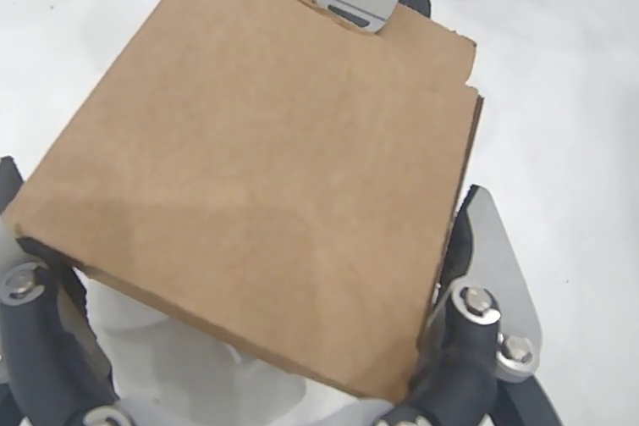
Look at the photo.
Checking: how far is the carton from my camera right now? The camera sees the carton at a depth of 9.9 cm.
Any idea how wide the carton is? Side to side, the width of the carton is about 9.7 cm.
